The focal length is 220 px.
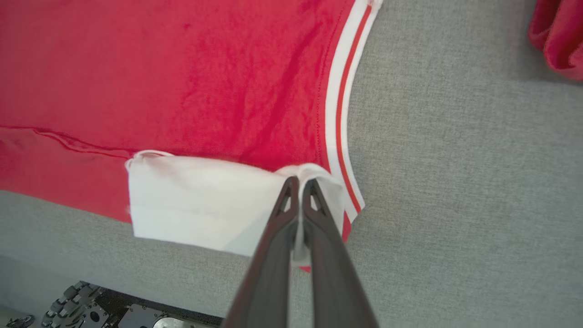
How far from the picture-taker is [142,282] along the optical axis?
0.199 metres

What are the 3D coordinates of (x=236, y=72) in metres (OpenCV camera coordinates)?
(-0.036, -0.061, 0.151)

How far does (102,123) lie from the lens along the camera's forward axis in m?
0.166

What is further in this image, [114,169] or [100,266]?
[100,266]

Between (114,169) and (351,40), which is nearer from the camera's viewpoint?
(351,40)

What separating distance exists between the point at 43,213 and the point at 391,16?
0.323 meters

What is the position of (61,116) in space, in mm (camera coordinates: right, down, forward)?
(-179, -36, 169)

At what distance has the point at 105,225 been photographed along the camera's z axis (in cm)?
18.4

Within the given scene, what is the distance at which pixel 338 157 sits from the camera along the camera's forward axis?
0.504ft

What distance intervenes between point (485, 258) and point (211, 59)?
0.800ft

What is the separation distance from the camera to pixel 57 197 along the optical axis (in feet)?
0.588

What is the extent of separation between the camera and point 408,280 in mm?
169

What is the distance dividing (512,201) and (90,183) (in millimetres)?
316

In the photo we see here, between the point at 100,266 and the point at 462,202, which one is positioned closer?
the point at 462,202

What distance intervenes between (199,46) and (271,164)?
94 millimetres

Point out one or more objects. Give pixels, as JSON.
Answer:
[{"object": "white sleeve", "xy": [195, 205]}]

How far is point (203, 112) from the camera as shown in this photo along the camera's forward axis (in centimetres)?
15.7

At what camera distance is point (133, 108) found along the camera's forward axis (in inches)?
6.38
